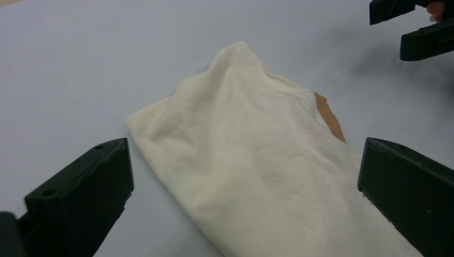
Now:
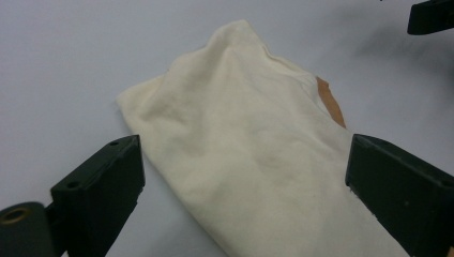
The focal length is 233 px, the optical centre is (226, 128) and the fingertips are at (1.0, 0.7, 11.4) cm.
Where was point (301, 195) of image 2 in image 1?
[305, 208]
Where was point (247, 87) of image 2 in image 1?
[249, 105]
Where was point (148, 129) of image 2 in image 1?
[157, 149]
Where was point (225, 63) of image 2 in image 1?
[227, 84]
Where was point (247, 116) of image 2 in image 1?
[250, 133]
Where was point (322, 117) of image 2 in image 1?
[322, 132]
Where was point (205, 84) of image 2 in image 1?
[209, 104]
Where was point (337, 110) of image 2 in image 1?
[336, 124]
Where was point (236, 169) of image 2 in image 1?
[242, 185]
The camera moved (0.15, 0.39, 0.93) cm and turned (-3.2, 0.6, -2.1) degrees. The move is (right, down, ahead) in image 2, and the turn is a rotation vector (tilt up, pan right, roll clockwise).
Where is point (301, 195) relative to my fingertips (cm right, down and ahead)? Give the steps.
Same point in image 1: (305, 208)
Lens distortion: small
With the camera's turn undone = (305, 208) rotated by (3.2, -0.6, 2.1) degrees = (298, 196)
Disparity in x = 298 - 301 = -3 px, too small to triangulate
Estimated depth ≈ 14.5 cm
Right of the camera = (x - centre x) · depth / focal length = (301 - 226) · 14.5 / 233 = 4.7 cm
Down from the camera = (y - centre y) · depth / focal length = (195 - 128) · 14.5 / 233 = 4.2 cm
Offset = (right, down, depth) - fingertips = (4.7, 4.2, 14.5) - (1.0, 0.7, 11.4) = (3.7, 3.5, 3.1) cm
Between the fingers? no
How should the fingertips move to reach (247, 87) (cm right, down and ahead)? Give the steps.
Same point in image 1: (249, 105)
Lens distortion: small
With the camera's turn undone = (249, 105) rotated by (3.2, -0.6, 2.1) degrees = (248, 93)
Disparity in y = 93 - 87 = 6 px, too small to triangulate
Estimated depth ≈ 18.8 cm
Right of the camera = (x - centre x) · depth / focal length = (247 - 226) · 18.8 / 233 = 1.7 cm
Down from the camera = (y - centre y) · depth / focal length = (87 - 128) · 18.8 / 233 = -3.3 cm
Offset = (right, down, depth) - fingertips = (1.7, -3.3, 18.8) - (1.0, 0.7, 11.4) = (0.7, -4.0, 7.4) cm
Between the fingers? no
